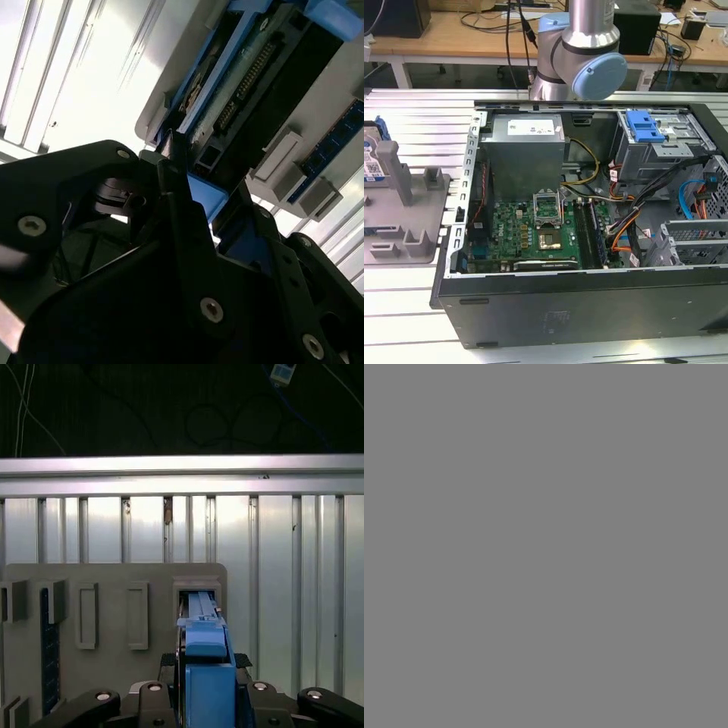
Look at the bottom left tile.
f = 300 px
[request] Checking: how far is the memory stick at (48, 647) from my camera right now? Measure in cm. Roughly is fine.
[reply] The memory stick at (48, 647) sits about 26 centimeters away.
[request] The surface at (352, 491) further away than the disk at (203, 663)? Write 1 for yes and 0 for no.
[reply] 1
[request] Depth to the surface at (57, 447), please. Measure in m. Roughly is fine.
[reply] I'd estimate 1.13 meters.
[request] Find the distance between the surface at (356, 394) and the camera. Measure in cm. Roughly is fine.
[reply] About 109 centimeters from the camera.
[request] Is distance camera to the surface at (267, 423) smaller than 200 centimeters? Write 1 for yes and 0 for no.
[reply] 1
